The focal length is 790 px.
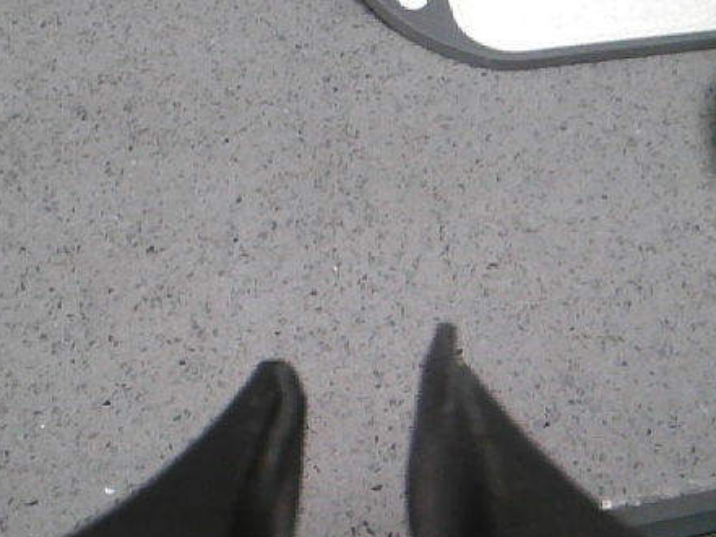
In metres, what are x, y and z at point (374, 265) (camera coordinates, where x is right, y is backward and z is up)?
(0.007, -0.319, 0.001)

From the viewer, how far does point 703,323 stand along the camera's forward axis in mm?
308

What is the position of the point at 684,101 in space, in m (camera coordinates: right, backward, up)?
(0.153, -0.370, 0.078)

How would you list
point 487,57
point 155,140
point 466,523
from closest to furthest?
point 466,523 < point 155,140 < point 487,57

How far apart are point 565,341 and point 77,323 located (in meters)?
0.185

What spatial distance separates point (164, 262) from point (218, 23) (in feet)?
0.455

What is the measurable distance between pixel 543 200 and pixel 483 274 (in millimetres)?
47

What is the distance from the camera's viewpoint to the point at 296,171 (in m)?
0.343

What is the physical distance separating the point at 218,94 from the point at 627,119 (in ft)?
0.619

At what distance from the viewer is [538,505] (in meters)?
0.080

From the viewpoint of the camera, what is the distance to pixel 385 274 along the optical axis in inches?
12.48

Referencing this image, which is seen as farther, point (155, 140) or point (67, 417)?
point (155, 140)

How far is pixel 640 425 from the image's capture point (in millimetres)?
287

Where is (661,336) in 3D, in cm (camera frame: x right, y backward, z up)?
(11.6, -30.5, -2.6)

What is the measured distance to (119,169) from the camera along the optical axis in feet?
1.120

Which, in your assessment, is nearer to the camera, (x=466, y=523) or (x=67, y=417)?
(x=466, y=523)

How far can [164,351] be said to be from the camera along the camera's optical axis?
0.298 m

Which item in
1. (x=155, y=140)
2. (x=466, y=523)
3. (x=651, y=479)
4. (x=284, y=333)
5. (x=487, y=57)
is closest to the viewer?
(x=466, y=523)

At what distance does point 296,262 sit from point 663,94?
0.636 ft

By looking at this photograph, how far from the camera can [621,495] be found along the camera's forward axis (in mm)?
274

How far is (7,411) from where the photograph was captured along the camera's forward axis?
285 millimetres

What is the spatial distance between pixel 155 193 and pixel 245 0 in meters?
0.125
